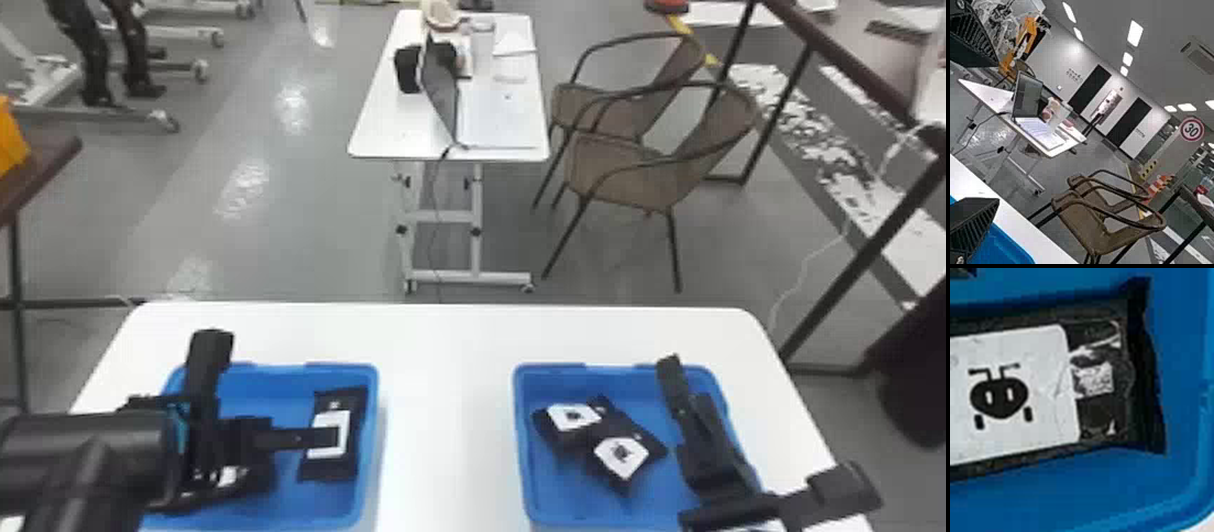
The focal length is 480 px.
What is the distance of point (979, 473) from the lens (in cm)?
23.9

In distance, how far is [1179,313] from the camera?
213 mm

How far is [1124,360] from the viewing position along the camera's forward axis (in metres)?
0.237

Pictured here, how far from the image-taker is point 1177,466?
0.241 metres

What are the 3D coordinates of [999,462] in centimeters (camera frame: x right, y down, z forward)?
(-3.8, 3.0, 23.7)

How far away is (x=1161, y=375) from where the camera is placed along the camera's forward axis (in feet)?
0.783

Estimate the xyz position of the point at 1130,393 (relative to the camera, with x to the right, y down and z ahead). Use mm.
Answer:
(26, -3, 244)

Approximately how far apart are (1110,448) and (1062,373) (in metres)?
0.059

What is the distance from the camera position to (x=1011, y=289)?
236 millimetres

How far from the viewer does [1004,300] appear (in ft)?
0.779

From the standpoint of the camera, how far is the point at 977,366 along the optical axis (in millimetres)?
220

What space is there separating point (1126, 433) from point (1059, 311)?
0.233ft

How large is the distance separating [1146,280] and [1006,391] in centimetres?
8.4

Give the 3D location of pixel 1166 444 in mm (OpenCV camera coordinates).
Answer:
(45, 23, 249)

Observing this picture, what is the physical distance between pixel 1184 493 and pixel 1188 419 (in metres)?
0.038

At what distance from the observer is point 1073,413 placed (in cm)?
23.7
